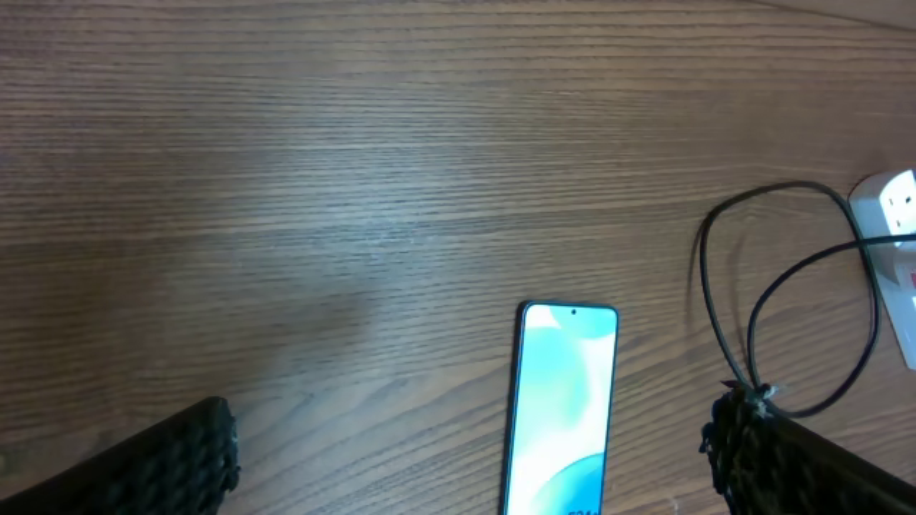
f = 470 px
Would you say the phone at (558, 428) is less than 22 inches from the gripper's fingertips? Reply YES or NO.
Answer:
YES
